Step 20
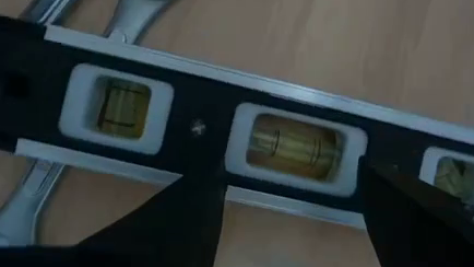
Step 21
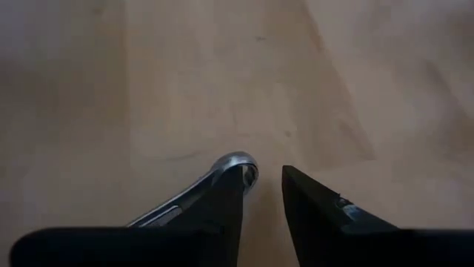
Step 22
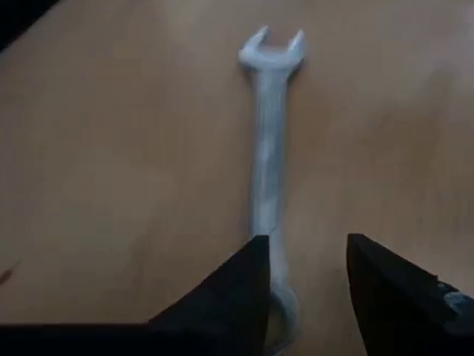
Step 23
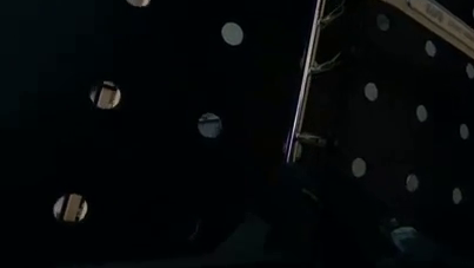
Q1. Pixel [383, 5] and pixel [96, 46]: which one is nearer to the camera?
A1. Pixel [96, 46] is closer.

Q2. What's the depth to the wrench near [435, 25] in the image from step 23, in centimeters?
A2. Approximately 14.0 cm.

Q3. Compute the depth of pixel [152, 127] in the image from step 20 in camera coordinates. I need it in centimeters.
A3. Looks like 10.5 cm.

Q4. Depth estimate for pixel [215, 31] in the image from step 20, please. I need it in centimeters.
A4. Depth: 12.4 cm.

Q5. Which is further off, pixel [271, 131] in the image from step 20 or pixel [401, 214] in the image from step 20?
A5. Looks like pixel [271, 131] in the image from step 20.

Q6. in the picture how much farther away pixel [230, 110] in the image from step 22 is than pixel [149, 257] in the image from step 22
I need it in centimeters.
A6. I'd say 2.8 cm.

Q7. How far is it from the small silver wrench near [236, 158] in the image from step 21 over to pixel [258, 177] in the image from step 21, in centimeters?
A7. My estimate is 1.4 cm.

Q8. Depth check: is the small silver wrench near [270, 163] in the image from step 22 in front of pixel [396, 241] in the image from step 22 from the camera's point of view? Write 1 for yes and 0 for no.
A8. 0

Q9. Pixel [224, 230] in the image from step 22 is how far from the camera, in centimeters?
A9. 12.6 cm or so.

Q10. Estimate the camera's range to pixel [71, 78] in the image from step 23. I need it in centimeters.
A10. 9.2 cm, roughly.

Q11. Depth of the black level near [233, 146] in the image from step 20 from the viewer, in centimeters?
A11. The depth is 10.6 cm.

